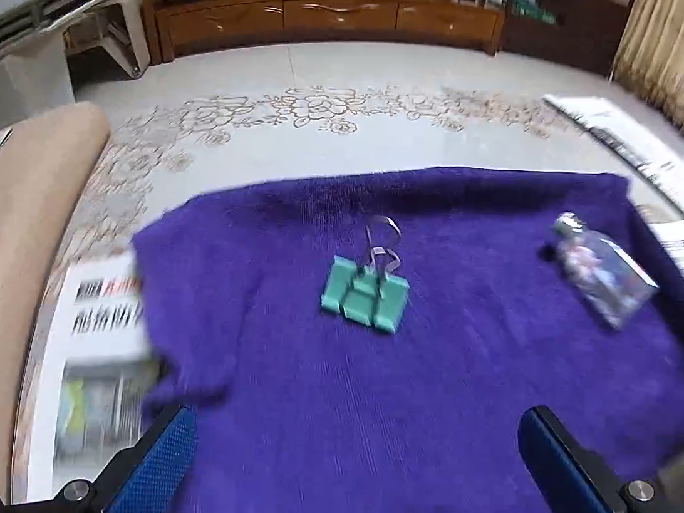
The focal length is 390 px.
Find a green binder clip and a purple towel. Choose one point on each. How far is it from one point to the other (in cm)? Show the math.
Green binder clip: pixel (369, 297), depth ≈ 20.2 cm
Purple towel: pixel (355, 461), depth ≈ 16.4 cm
Difference in the image plane ≈ 7.5 cm
Depth difference = 20.2 - 16.4 = 3.8 cm
Distance = sqrt(difference in the image plane^2 + depth difference^2) = sqrt(7.5^2 + 3.8^2) = 8.4 cm
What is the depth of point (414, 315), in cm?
21.1
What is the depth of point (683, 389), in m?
0.190
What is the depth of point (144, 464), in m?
0.073
